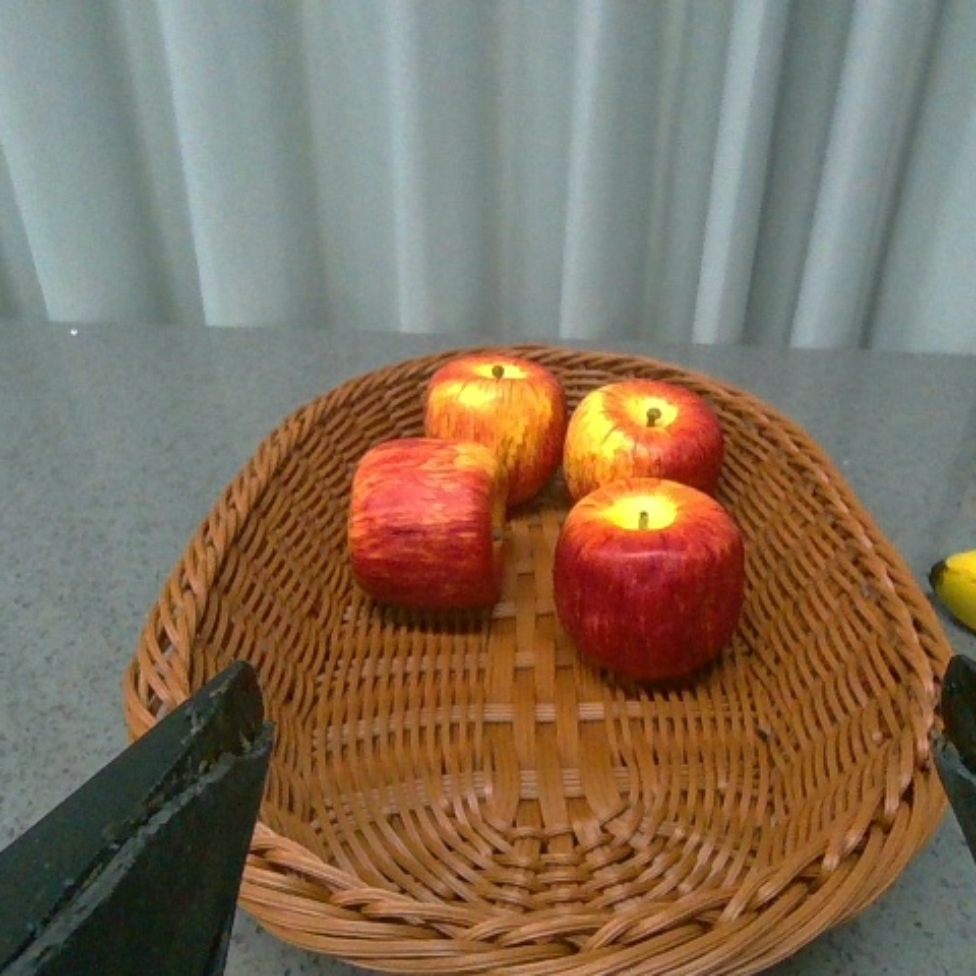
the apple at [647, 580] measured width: 2.6 in
